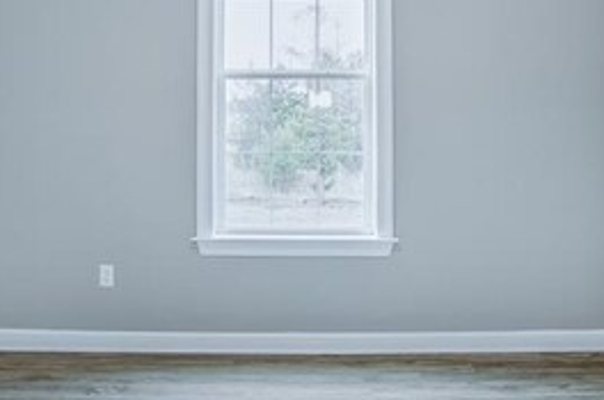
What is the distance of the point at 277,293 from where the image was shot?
425 cm

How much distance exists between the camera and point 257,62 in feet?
13.8

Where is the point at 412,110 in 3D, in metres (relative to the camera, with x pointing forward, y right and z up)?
(4.20, 0.56, 0.46)

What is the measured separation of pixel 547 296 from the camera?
430 cm

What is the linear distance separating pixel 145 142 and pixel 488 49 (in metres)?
1.80

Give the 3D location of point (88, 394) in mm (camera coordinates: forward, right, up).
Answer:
(3615, -911, -818)

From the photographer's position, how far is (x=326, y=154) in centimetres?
425

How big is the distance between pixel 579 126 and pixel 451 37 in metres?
0.79

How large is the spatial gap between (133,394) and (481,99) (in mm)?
2183

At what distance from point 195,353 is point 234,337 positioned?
208 millimetres

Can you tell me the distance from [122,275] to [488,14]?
227 centimetres

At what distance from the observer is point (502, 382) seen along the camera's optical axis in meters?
3.81

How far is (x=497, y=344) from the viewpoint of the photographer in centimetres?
429

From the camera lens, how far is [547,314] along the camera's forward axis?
4.31 meters

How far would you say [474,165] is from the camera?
4233 millimetres

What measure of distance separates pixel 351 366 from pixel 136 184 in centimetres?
139

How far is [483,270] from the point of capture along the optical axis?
14.0 ft

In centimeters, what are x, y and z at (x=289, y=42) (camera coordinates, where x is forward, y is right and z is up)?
(422, -7, 82)
